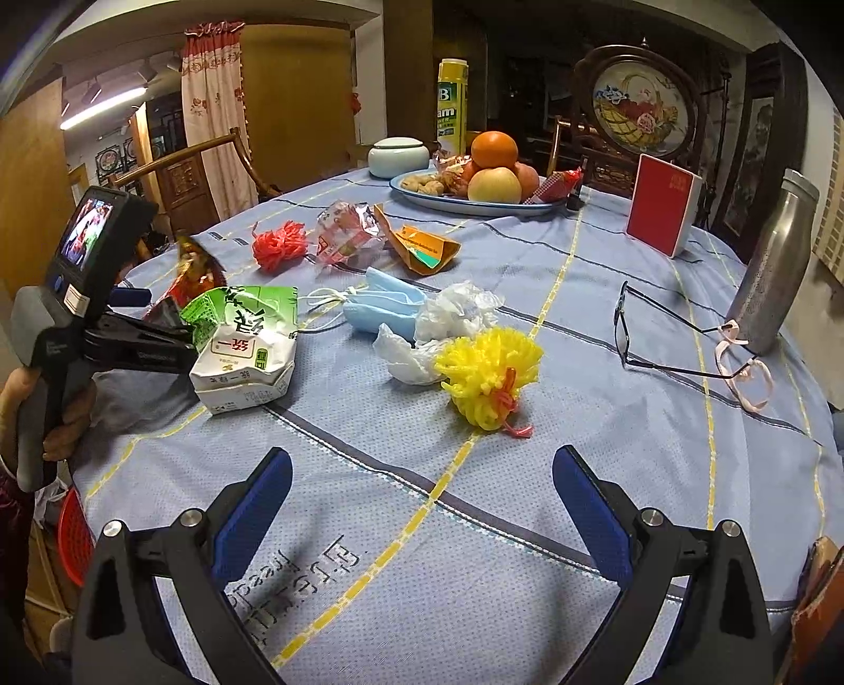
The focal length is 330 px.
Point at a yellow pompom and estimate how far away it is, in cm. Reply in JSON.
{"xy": [488, 369], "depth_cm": 14.7}
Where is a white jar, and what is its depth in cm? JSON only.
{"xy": [399, 156], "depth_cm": 57.1}
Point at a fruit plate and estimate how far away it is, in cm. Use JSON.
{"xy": [475, 208], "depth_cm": 40.7}
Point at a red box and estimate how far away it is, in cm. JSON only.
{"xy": [662, 206], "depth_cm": 33.8}
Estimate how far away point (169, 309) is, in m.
0.16
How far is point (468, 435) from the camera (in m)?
0.17
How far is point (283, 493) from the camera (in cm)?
9.9
